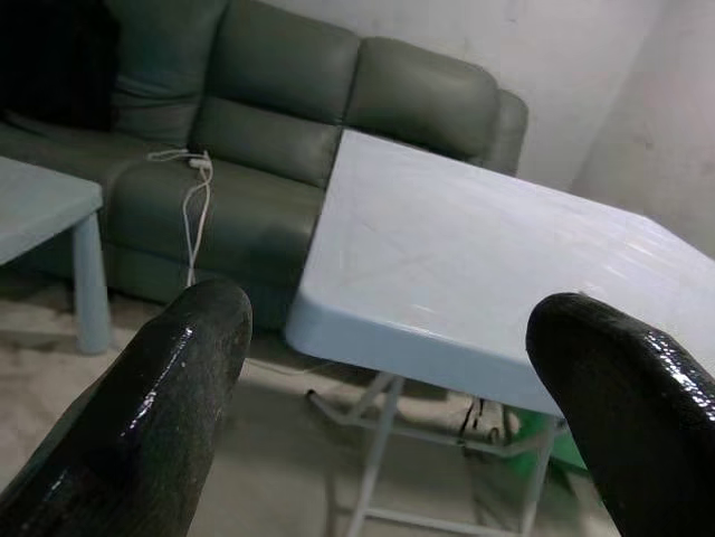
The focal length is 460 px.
**Guess how far the point at (x=359, y=175) is from the lens. (Unit: meters) Leave out the unit.**
0.698

**Guess how far the point at (x=458, y=314) is from the lens. (Unit: meters) Leave out the unit.**
0.374

**Guess how far the point at (x=401, y=286) is from the lens. (Unit: meters) Leave out the unit.**
0.388

**Guess how far the point at (x=534, y=355) is from the lens. (Unit: meters) Leave out the unit.**
0.101

**Guess how far the point at (x=350, y=254) is from the lens. (Unit: meters) Leave out the unit.**
0.419

**Guess how far the point at (x=417, y=282) is from the lens. (Unit: meters) Leave out the unit.**
0.409

**Work out how far the point at (x=350, y=254) is from the point at (x=458, y=314). (Unit: meters) Leave out the unit.**
0.114

**The point at (x=378, y=260) — depth? (Unit: meters) Leave out the unit.**
0.428

